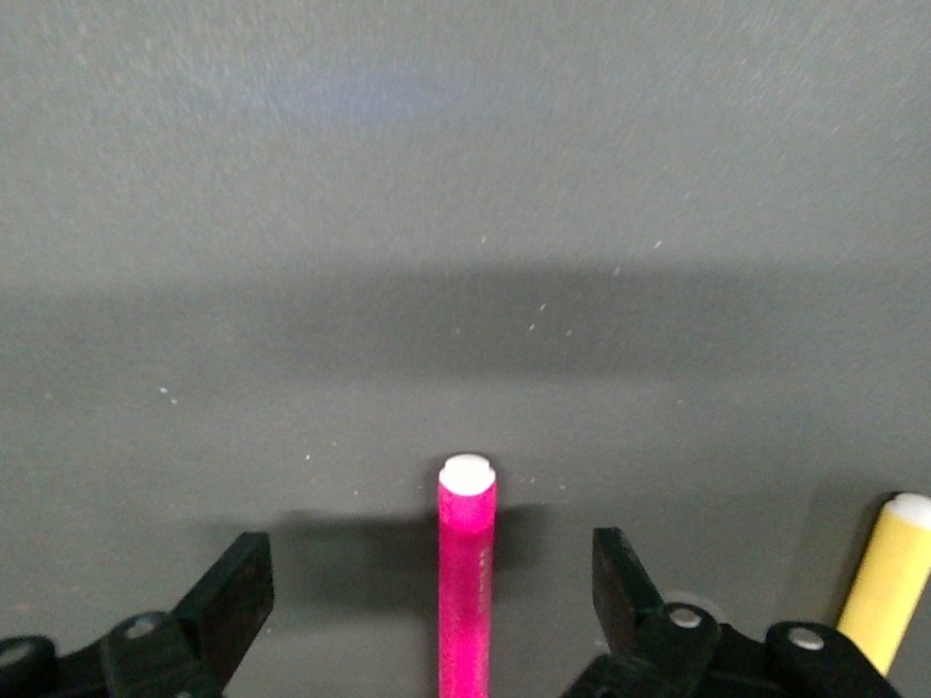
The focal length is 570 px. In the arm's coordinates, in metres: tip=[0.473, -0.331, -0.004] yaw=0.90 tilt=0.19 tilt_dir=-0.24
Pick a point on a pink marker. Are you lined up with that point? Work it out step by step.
Pink marker: pixel (466, 582)
Going straight down, the gripper lands at: (434, 568)
Gap right in the image ≈ 0.008 m
Gap up in the image ≈ 0.001 m
Image right, in the arm's axes = (cos(yaw), sin(yaw)) = (cos(0.90), sin(0.90)) = (0.622, 0.783)
Image up, in the arm's axes = (-sin(yaw), cos(yaw)) = (-0.783, 0.622)
Move = gap right × image right + gap up × image up = 0.008 × (0.622, 0.783) + 0.001 × (-0.783, 0.622) = (0.004, 0.007) m
Goal = tip + move = (0.473, -0.331) + (0.004, 0.007) = (0.477, -0.324) m
Distance to move = √(0.004² + 0.007²) = 0.008 m
Lined up (within 0.02 m)? 0.008 < 0.02, so yes
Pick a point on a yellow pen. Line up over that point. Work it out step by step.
Yellow pen: pixel (890, 579)
Going straight down, the gripper lands at: (434, 568)
Gap right in the image ≈ 0.135 m
Gap up in the image ≈ -0.009 m
Image right, in the arm's axes = (cos(yaw), sin(yaw)) = (cos(0.90), sin(0.90)) = (0.622, 0.783)
Image up, in the arm's axes = (-sin(yaw), cos(yaw)) = (-0.783, 0.622)
Move = gap right × image right + gap up × image up = 0.135 × (0.622, 0.783) + (-0.009) × (-0.783, 0.622) = (0.091, 0.100) m
Goal = tip + move = (0.473, -0.331) + (0.091, 0.100) = (0.564, -0.231) m
Distance to move = √(0.091² + 0.100²) = 0.135 m
Lined up before moving (within 0.02 m)? 0.135 ≥ 0.02, so no
